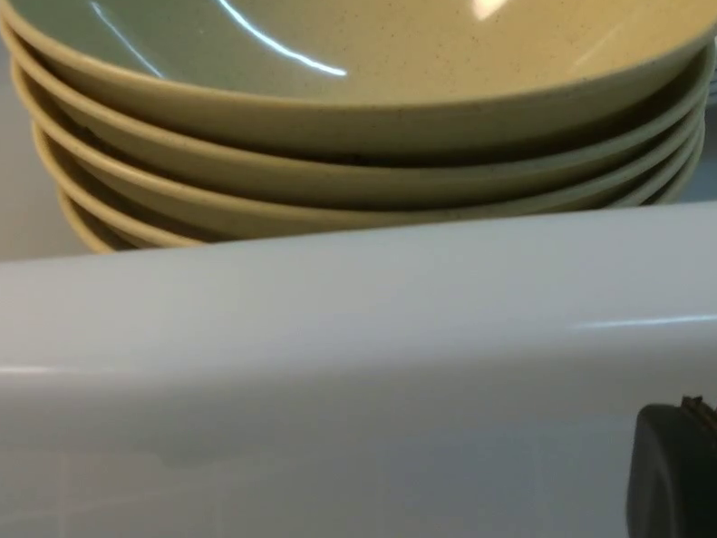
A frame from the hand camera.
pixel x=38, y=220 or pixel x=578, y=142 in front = Pixel x=578, y=142
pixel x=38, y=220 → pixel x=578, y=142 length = 20.6 centimetres
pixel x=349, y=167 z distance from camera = 20.5 centimetres
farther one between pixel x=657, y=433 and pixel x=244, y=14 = Pixel x=244, y=14
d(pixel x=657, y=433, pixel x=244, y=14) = 27.4 centimetres
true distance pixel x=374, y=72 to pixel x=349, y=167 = 14.7 centimetres
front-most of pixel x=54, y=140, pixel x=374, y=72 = Pixel x=54, y=140
